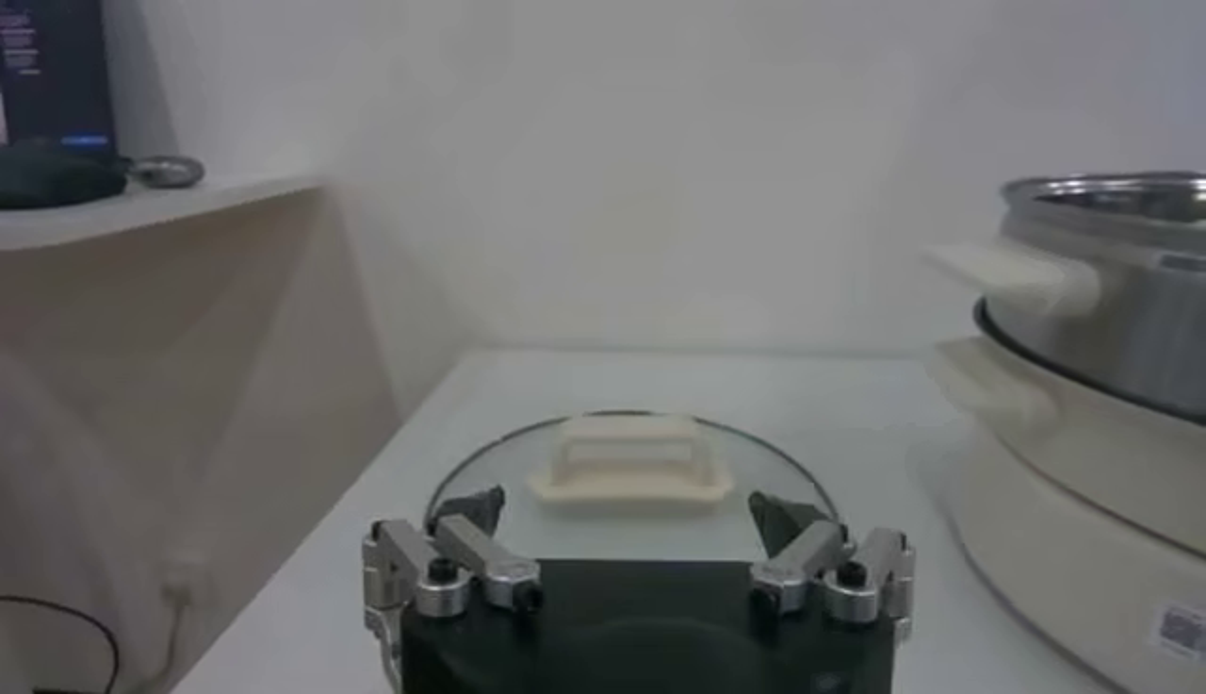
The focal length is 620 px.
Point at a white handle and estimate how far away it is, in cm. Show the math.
Location: (1037, 280)
Edges: (930, 252), (1099, 298)
Apparent size = sqrt((1099 - 930)**2 + (298 - 252)**2) = 175 px
Physical size ~ 7.7 cm
Distance from the camera = focal length * physical size / apparent size = 620 * 7.7 / 175 = 27.3 cm
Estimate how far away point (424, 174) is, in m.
0.68
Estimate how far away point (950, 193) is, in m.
0.62
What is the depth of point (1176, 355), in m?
0.24
